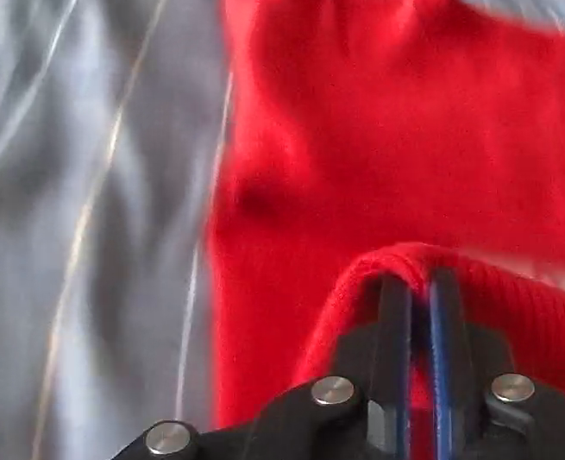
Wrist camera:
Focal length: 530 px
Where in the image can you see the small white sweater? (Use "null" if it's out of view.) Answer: null
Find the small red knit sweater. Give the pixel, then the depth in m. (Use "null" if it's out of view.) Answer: (419, 128), 0.266 meters
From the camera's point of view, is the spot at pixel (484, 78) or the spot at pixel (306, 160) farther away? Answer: spot at pixel (484, 78)
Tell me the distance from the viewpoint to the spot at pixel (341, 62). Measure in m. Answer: 0.277
